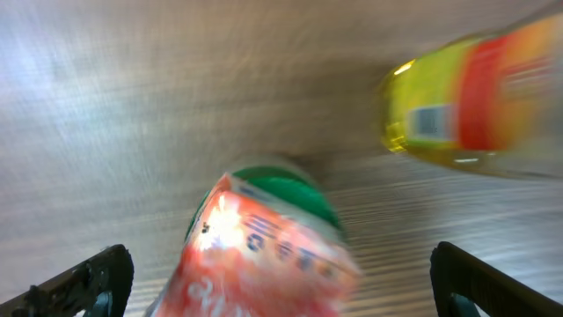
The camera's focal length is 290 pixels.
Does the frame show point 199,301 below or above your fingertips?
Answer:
In the frame, point 199,301 is below the fingertips.
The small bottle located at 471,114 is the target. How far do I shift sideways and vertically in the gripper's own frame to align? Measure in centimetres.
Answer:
Move the gripper 7.2 cm right and 4.1 cm up.
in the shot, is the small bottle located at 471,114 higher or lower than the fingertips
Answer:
In the shot, the small bottle located at 471,114 appears higher than the fingertips.
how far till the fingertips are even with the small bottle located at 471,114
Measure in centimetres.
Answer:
Estimated 3.2 cm.
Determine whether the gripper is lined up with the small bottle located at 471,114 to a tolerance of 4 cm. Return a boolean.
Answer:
false
